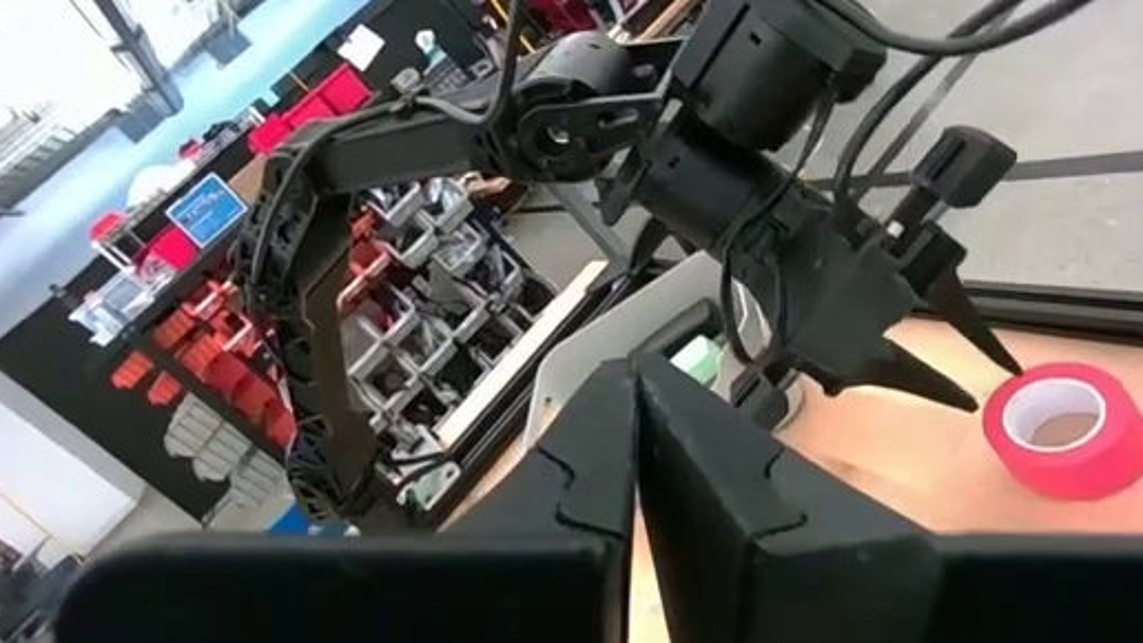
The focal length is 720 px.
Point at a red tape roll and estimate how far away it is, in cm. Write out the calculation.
Position in the image: (1066, 424)
Opposite edges: (1027, 371), (1108, 493)
Apparent span = √((1108 - 1027)² + (493 - 371)²) = 146 px
Physical span ≈ 6.3 cm
Depth = focal length · physical span / apparent span = 720 · 6.3 / 146 = 31.1 cm
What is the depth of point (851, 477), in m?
0.409
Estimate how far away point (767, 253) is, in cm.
33.3
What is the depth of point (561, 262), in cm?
367.0
